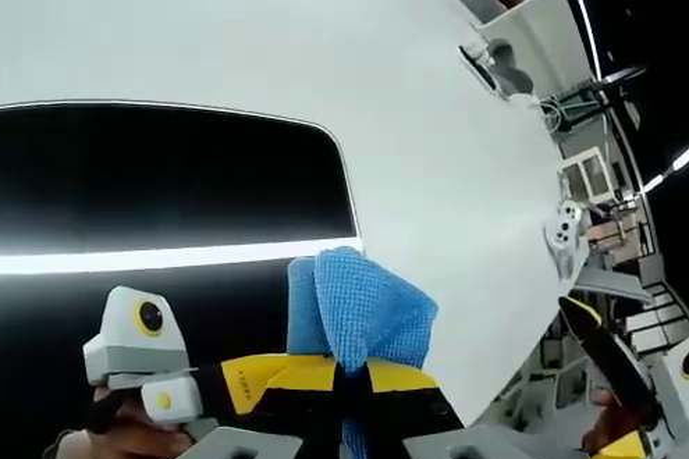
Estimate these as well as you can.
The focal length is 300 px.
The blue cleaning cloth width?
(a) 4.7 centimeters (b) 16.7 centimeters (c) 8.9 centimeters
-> (a)
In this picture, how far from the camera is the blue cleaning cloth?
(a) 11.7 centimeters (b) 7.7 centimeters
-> (a)
